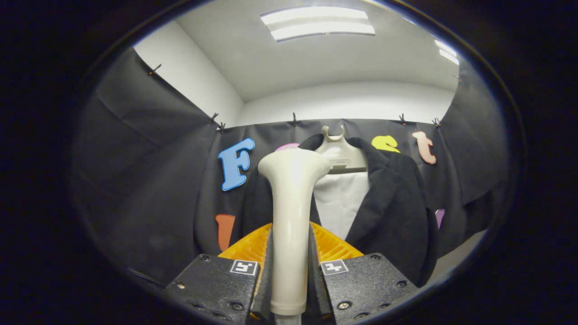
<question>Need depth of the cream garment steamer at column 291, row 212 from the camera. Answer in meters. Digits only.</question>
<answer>0.119</answer>
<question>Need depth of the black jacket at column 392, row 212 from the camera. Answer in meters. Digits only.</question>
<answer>0.208</answer>
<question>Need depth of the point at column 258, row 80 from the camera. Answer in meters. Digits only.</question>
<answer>1.623</answer>
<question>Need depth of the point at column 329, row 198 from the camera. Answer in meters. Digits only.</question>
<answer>0.252</answer>
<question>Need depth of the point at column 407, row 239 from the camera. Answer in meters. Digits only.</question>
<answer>0.172</answer>
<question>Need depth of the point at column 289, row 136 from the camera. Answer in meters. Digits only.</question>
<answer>0.947</answer>
